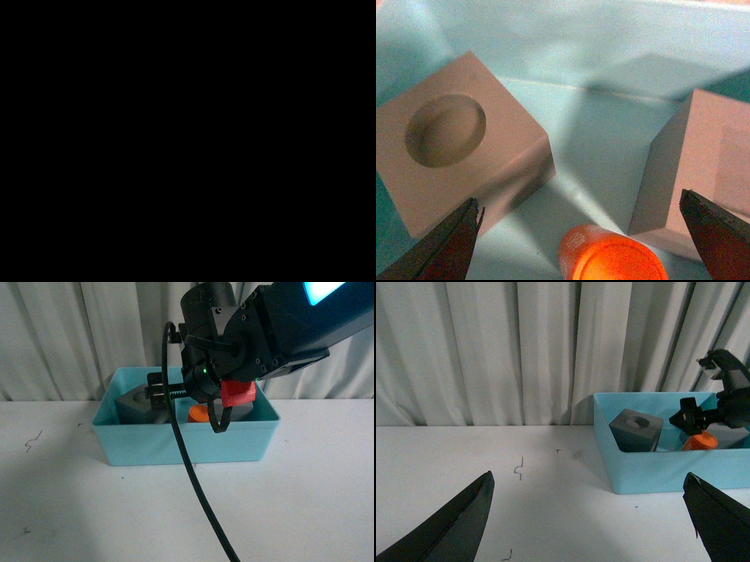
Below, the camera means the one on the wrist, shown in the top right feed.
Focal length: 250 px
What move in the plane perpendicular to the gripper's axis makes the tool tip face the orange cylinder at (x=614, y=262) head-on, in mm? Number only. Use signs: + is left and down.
[-22, 33]
